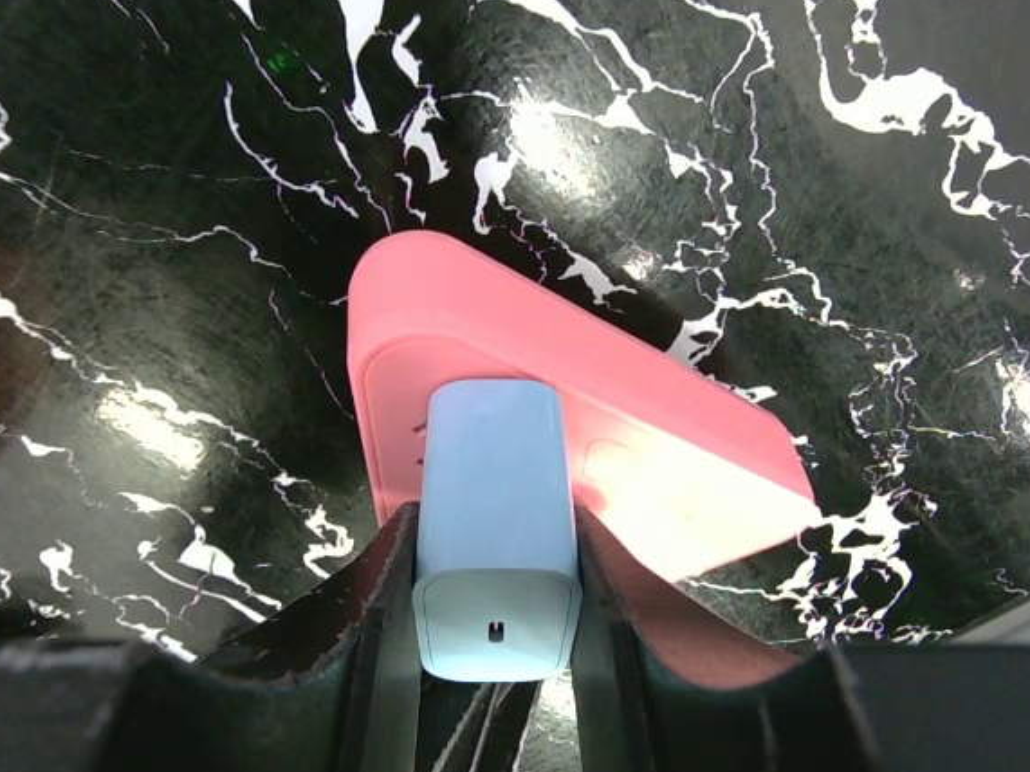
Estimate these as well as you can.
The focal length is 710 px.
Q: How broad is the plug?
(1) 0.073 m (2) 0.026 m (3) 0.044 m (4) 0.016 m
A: 2
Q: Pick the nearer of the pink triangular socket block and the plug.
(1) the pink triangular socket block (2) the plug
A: 2
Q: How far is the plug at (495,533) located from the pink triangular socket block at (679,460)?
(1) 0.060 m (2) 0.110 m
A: 1
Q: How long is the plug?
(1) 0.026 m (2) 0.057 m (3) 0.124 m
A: 2
